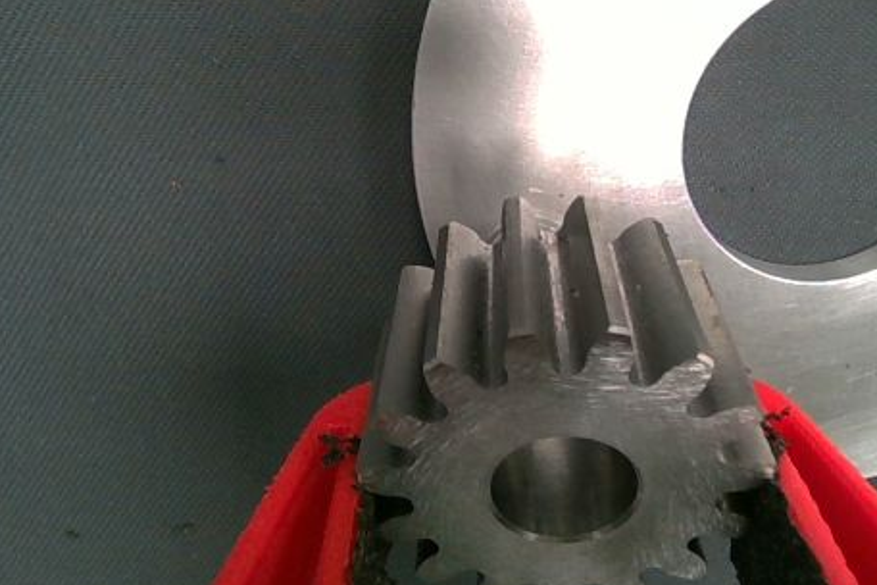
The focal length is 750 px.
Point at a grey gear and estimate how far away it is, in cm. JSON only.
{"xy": [568, 420], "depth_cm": 7.0}
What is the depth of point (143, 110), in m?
0.122
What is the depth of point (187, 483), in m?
0.149
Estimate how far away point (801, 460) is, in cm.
7.5
